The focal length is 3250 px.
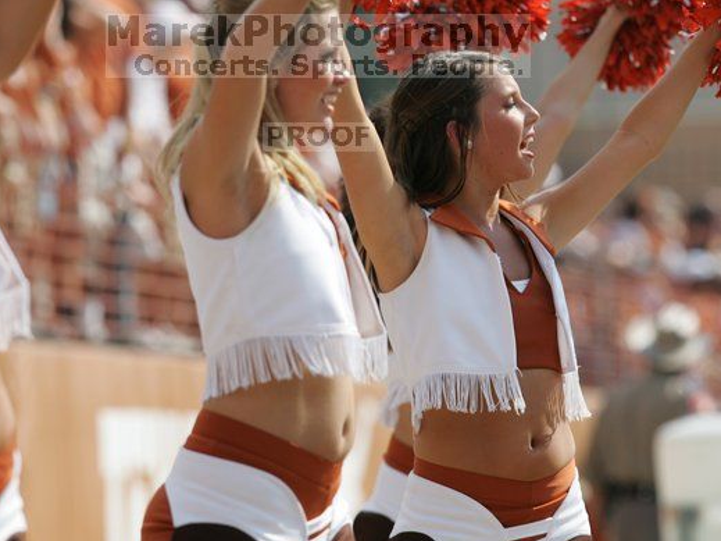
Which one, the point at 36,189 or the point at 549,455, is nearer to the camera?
the point at 549,455

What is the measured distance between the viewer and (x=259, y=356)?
6069 millimetres

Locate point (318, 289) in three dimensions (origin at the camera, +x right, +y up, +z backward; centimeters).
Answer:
(-8, -4, -627)

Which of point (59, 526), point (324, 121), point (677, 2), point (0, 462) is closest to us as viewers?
point (0, 462)

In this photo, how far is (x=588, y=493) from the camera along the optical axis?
823 inches

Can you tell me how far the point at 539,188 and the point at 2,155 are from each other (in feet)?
18.5

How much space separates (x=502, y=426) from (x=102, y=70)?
367 inches

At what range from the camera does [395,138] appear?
6.73 m

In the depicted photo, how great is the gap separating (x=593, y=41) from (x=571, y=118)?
0.19 m

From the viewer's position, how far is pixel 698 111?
2235 inches

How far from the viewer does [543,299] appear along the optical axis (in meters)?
6.49

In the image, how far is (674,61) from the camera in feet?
23.3

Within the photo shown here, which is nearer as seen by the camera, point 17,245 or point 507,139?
point 507,139

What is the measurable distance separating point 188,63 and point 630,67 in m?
8.26

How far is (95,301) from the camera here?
14.7 metres

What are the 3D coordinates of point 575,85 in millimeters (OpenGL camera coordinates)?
(494, 424, -7447)

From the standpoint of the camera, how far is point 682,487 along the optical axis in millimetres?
16277

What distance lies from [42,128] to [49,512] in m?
1.80

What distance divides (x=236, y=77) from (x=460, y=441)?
1030 mm

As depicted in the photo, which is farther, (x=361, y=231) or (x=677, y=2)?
(x=677, y=2)

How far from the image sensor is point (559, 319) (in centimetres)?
645

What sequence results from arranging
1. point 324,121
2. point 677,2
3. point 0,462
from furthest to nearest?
point 677,2 → point 324,121 → point 0,462

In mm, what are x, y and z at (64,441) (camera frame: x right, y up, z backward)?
(-1224, -707, -13418)
